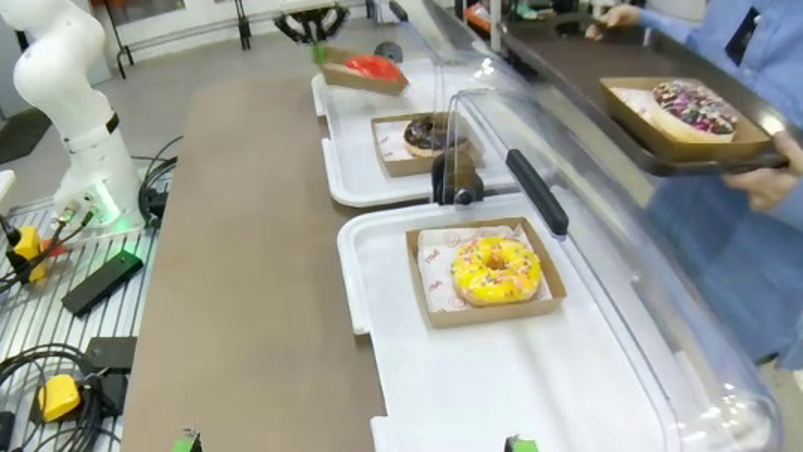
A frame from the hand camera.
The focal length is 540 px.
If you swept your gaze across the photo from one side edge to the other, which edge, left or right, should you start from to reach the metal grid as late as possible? right
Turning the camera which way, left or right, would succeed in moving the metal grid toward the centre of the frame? left
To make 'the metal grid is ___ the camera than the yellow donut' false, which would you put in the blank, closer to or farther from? closer to
